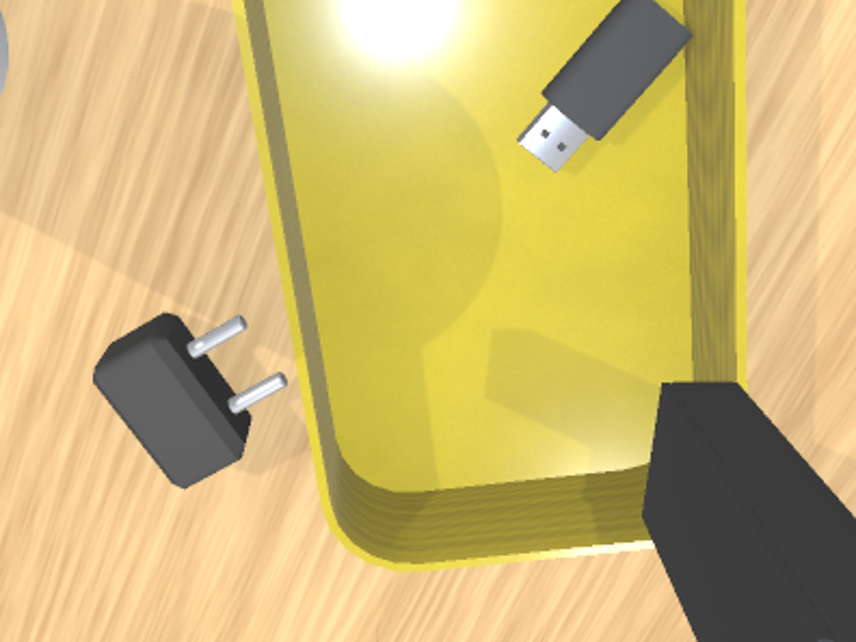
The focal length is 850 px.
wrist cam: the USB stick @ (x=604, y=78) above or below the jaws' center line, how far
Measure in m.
0.025 meters up
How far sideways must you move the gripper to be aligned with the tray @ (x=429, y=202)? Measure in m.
0.034 meters to the right
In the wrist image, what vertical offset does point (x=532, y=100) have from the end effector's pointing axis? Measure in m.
0.018 meters up
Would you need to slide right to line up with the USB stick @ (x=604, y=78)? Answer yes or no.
Yes
